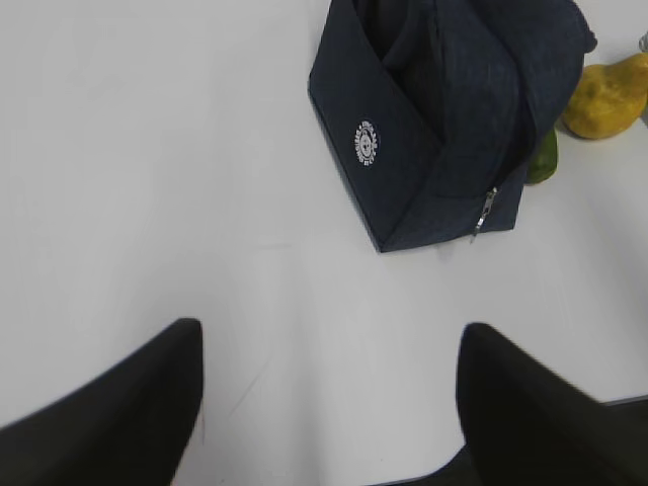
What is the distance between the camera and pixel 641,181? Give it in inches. 11.6 in.
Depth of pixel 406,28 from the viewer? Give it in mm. 204 mm.
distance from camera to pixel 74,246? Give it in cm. 25.4 cm.
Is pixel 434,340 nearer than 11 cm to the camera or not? No.
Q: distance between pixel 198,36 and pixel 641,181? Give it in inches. 11.8 in.
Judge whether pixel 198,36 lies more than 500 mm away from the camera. No.
